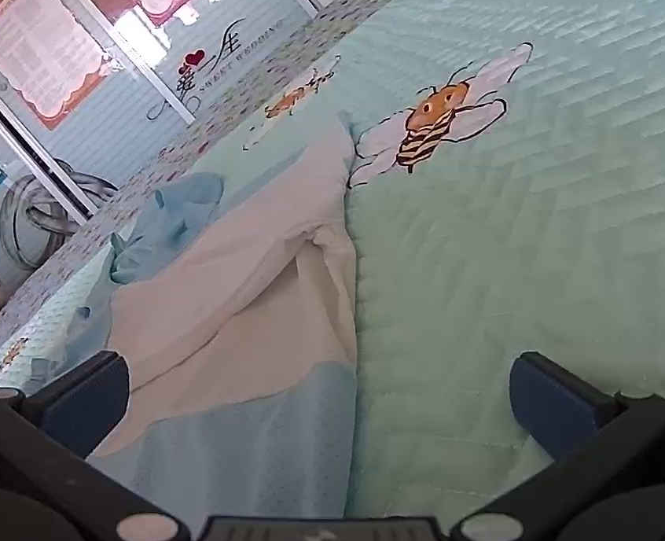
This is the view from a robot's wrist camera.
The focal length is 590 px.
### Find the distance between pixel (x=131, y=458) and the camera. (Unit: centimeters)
25.9 centimeters

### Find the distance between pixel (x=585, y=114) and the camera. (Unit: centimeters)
22.5 centimeters

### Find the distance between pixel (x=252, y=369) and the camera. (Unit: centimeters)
24.6 centimeters

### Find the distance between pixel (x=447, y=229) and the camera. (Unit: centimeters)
23.8 centimeters

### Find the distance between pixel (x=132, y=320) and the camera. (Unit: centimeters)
41.4 centimeters

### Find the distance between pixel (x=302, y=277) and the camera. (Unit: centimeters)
28.0 centimeters

